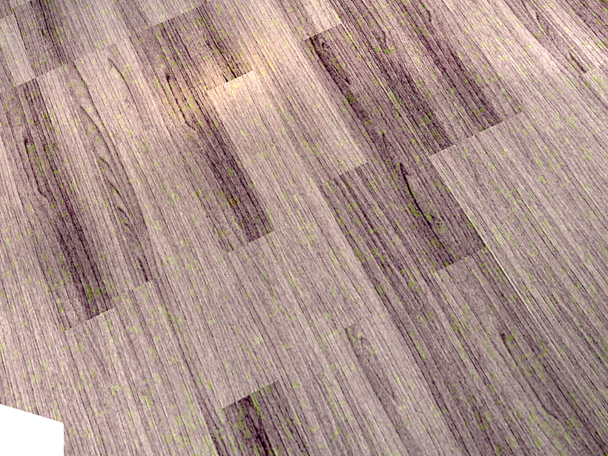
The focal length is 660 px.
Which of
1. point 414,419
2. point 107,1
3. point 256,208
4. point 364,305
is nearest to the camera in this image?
point 414,419

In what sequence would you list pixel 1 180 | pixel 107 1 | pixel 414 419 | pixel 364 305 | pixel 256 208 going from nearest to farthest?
1. pixel 414 419
2. pixel 364 305
3. pixel 256 208
4. pixel 1 180
5. pixel 107 1

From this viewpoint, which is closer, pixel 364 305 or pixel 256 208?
pixel 364 305

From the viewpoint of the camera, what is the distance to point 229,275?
53.3 inches

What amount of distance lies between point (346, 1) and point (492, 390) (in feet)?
3.21

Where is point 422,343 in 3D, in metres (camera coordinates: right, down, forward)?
(0.22, 0.22, 1.24)

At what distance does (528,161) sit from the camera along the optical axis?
137 centimetres

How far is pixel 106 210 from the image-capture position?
1456mm

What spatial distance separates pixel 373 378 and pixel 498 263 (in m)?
0.34

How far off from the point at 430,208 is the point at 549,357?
37cm

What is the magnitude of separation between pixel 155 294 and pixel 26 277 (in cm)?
29

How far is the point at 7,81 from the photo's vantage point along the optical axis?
165 centimetres

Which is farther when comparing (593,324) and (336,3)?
(336,3)

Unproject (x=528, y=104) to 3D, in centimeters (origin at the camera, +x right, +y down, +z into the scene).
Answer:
(49, -27, 143)

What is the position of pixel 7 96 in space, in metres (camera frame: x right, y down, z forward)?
(-0.72, -0.32, 1.63)

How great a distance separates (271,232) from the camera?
4.53ft

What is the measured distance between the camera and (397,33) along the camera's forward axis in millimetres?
1551

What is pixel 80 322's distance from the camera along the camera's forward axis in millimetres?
1356

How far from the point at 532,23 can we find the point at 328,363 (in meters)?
0.92

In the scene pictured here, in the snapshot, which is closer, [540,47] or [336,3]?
[540,47]

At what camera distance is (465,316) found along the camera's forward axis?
1.25 meters

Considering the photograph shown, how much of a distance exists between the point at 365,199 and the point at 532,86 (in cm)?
46

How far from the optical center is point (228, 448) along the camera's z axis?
1214mm
